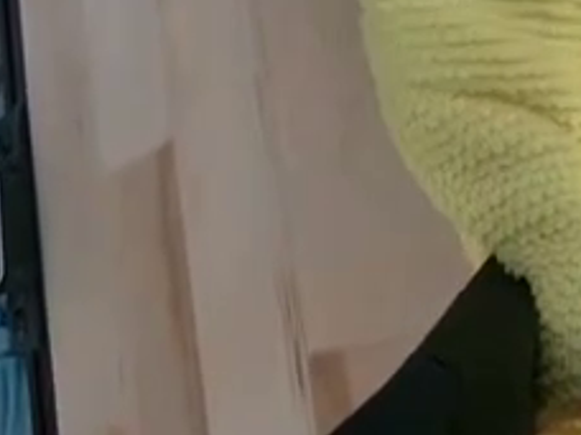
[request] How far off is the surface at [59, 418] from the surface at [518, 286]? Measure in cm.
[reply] 18.4 cm
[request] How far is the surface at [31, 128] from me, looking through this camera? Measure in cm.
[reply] 24.9 cm
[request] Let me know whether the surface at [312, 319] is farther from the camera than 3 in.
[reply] Yes
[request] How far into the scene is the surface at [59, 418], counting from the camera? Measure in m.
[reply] 0.246 m
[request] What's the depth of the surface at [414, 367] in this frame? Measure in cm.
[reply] 7.3 cm
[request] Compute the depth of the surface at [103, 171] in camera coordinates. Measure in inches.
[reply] 8.5 in
